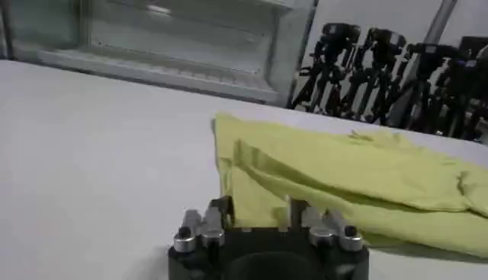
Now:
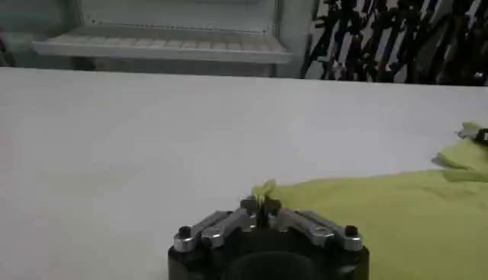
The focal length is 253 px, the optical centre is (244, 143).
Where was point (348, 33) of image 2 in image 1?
[329, 82]
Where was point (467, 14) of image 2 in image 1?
[428, 81]
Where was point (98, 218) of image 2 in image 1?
[94, 174]
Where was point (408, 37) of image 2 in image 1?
[381, 94]
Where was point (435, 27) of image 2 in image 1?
[403, 89]
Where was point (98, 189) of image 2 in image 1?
[96, 156]
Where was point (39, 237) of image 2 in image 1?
[41, 179]
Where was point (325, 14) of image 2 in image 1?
[311, 65]
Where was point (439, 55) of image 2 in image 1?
[407, 113]
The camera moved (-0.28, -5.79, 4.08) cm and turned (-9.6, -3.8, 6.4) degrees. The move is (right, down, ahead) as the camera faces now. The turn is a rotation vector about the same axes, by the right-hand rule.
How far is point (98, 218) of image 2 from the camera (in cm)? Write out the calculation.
In image 1: (94, 174)
Lens distortion: small
With the camera's turn undone = (94, 174) rotated by (9.6, 3.8, -6.4) degrees = (119, 146)
Disparity in y = 146 - 218 = -72 px
Pixels from centre = 146 - 143 = 3 px
Depth = (focal length · move down - pixels from centre · move ahead) / disparity = (253 · (-5.79) - 3 · 4.08) / (-72) = (-1464.87 - 12.24) / (-72) = -1477.11 / (-72) = 20.5 cm
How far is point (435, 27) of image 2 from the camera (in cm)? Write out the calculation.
In image 1: (403, 89)
Lens distortion: small
With the camera's turn undone = (403, 89) rotated by (9.6, 3.8, -6.4) degrees = (428, 18)
Disparity in y = 18 - 27 = -9 px, too small to triangulate
Estimated depth ≈ 119.0 cm
